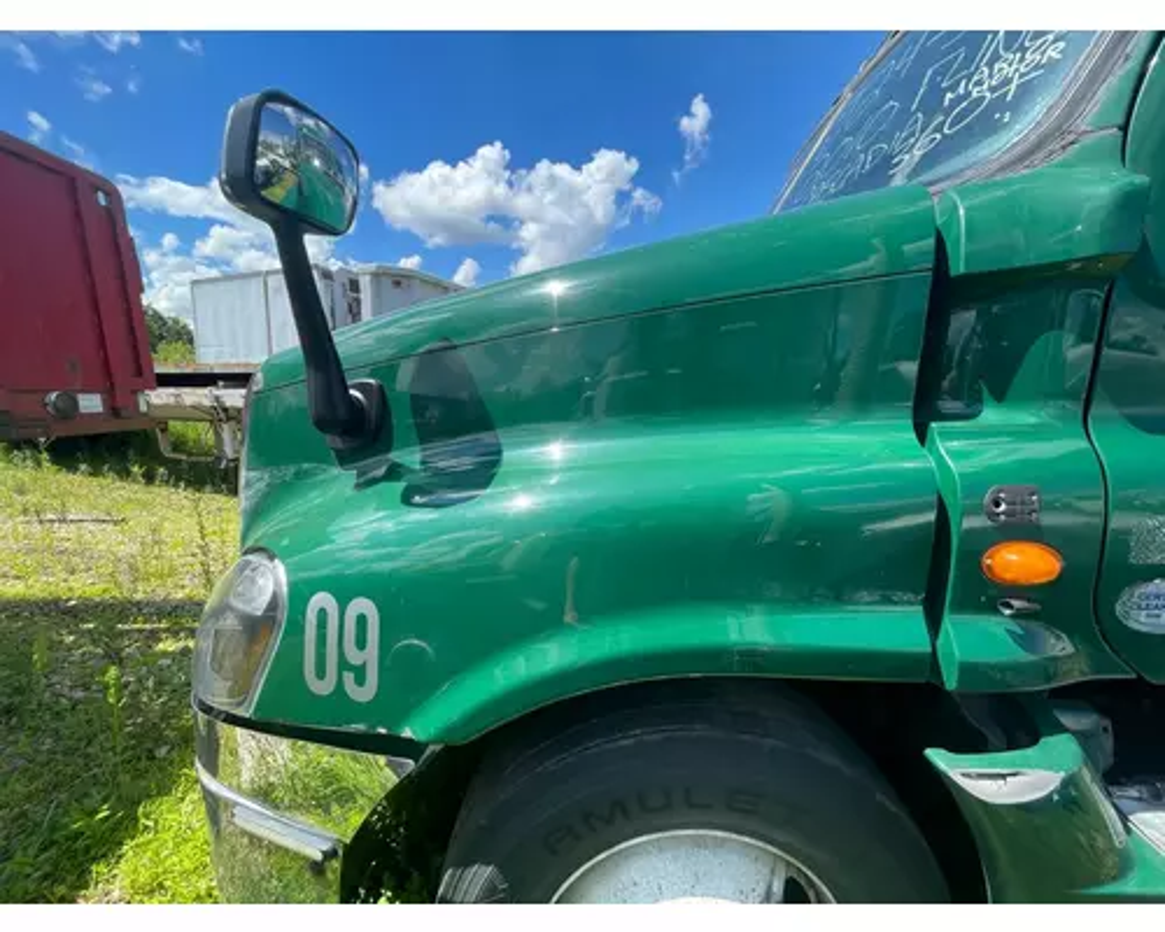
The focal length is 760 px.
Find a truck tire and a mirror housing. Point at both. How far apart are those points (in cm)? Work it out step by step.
Truck tire: pixel (686, 812), depth ~ 140.0 cm
Mirror housing: pixel (299, 203), depth ~ 143.1 cm
Offset across the image ~ 134.3 cm
Depth offset = 143.1 - 140.0 = 3.1 cm
Total distance = sqrt(offset across the image**2 + depth offset**2) = sqrt(134.3**2 + 3.1**2) = 134.3 cm
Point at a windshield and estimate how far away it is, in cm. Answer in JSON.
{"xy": [937, 110], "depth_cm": 186.2}
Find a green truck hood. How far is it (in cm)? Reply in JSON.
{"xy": [660, 280], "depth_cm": 149.6}
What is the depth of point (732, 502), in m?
1.352
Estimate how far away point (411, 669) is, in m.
1.411
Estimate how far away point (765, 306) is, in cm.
145.0
